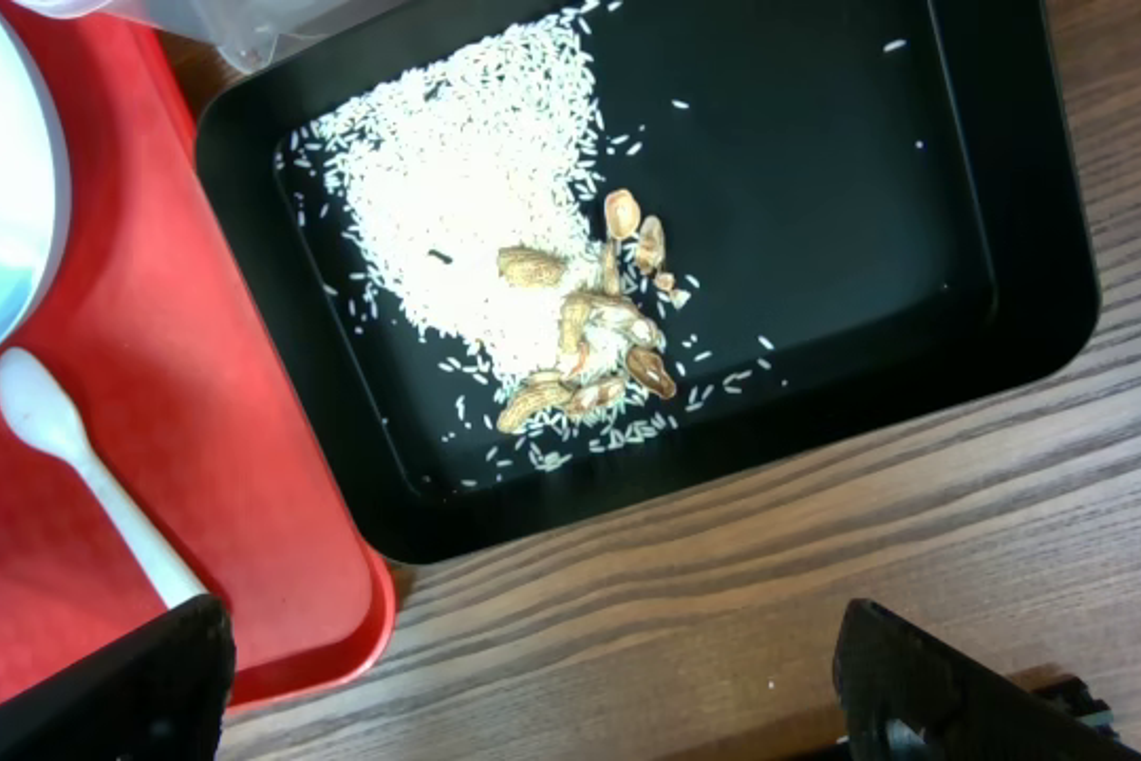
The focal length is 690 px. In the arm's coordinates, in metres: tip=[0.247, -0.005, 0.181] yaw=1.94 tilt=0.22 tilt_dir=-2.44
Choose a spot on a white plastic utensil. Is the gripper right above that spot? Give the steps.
White plastic utensil: pixel (43, 419)
Going straight down, the gripper lands at: (569, 366)
Gap right in the picture ≈ -0.232 m
Gap up in the picture ≈ -0.029 m
Picture right, in the arm's axes = (cos(yaw), sin(yaw)) = (cos(1.94), sin(1.94)) = (-0.361, 0.933)
Picture up, in the arm's axes = (-sin(yaw), cos(yaw)) = (-0.933, -0.361)
Move = gap right × picture right + gap up × picture up = -0.232 × (-0.361, 0.933) + (-0.029) × (-0.933, -0.361) = (0.111, -0.206) m
Goal = tip + move = (0.247, -0.005) + (0.111, -0.206) = (0.358, -0.211) m
Length of the move = √(0.111² + (-0.206)²) = 0.234 m
Lined up (within 0.02 m)? 0.234 ≥ 0.02, so no
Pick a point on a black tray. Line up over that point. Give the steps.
Black tray: pixel (861, 187)
Going straight down, the gripper lands at: (569, 366)
Gap right in the picture ≈ 0.106 m
Gap up in the picture ≈ 0.069 m
Picture right, in the arm's axes = (cos(yaw), sin(yaw)) = (cos(1.94), sin(1.94)) = (-0.361, 0.933)
Picture up, in the arm's axes = (-sin(yaw), cos(yaw)) = (-0.933, -0.361)
Move = gap right × picture right + gap up × picture up = 0.106 × (-0.361, 0.933) + 0.069 × (-0.933, -0.361) = (-0.103, 0.074) m
Goal = tip + move = (0.247, -0.005) + (-0.103, 0.074) = (0.144, 0.069) m
Length of the move = √((-0.103)² + 0.074²) = 0.127 m
Lined up already (within 0.02 m)? 0.127 ≥ 0.02, so no
